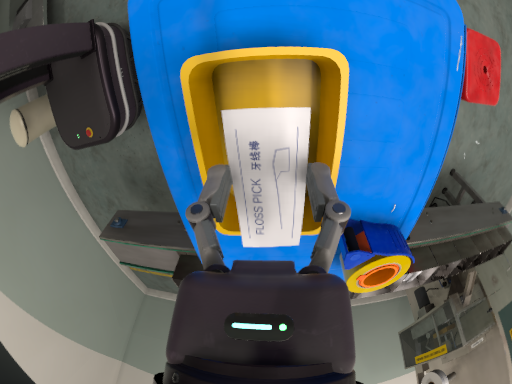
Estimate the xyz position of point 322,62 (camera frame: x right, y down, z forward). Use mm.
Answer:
(57, -110, 140)

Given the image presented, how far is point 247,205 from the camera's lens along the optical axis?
0.143m

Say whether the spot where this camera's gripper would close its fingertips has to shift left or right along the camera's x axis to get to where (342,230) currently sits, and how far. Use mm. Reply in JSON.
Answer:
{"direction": "right", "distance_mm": 35}

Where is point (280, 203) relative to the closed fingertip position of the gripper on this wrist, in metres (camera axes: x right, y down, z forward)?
(0.009, 0.015, 0.018)

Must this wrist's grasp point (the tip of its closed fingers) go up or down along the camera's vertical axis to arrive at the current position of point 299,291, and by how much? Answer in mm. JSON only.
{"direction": "down", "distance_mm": 36}

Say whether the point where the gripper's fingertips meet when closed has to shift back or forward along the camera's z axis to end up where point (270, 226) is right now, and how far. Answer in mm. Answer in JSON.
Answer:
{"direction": "forward", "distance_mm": 33}

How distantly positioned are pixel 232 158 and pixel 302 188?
5.0 centimetres

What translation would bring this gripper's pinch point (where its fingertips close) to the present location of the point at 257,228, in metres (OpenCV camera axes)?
(-0.006, 0.035, 0.035)

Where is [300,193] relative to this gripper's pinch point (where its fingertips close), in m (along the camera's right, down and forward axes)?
(0.022, 0.008, 0.013)

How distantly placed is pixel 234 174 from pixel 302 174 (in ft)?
0.141

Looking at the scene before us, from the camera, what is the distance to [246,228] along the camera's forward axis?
0.514 ft

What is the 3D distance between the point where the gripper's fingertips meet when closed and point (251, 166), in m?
0.014

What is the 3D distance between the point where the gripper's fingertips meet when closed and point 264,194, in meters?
0.017

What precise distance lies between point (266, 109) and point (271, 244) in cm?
11.0

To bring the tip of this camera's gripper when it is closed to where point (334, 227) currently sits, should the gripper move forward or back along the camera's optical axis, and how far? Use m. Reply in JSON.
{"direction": "back", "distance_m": 0.037}

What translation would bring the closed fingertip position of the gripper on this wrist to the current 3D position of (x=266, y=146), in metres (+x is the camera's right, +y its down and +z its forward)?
(-0.001, -0.019, -0.006)

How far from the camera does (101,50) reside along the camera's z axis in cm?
45.5

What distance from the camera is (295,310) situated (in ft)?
0.160

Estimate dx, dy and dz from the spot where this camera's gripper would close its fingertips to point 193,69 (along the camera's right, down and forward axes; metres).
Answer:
(-0.054, -0.085, 0.006)

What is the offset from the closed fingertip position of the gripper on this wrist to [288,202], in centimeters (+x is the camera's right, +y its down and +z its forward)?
(1.5, 1.4, 1.7)
